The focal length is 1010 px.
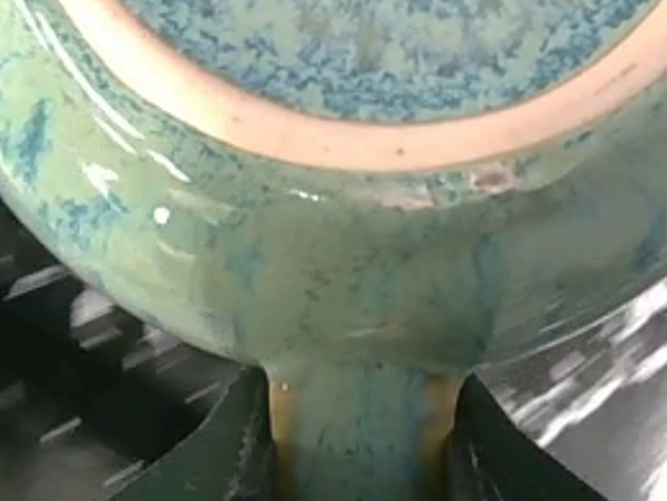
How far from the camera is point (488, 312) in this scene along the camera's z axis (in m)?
0.096

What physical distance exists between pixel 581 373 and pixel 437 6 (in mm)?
259

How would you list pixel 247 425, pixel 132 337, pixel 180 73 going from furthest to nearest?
1. pixel 132 337
2. pixel 247 425
3. pixel 180 73

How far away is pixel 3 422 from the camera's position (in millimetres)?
424

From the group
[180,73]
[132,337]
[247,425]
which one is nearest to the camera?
[180,73]

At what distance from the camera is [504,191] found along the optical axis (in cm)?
8.6

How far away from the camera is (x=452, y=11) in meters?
0.085

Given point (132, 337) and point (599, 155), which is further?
point (132, 337)

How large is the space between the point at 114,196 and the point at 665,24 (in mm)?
51

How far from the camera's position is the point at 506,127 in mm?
85

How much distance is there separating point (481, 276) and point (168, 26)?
0.035 meters

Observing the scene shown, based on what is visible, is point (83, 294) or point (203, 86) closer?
point (203, 86)

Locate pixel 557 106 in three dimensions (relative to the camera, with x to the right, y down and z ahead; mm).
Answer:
(19, -12, 85)

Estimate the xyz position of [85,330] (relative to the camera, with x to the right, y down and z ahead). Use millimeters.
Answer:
(-98, 32, 404)

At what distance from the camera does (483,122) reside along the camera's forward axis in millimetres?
85

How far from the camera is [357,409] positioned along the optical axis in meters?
0.104

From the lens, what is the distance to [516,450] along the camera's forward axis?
10.2 cm

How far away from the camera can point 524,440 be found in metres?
0.104

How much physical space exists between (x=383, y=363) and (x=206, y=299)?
0.019 m

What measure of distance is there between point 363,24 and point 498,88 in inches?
0.50

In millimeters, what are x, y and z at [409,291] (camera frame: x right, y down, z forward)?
(7, 4, 92)
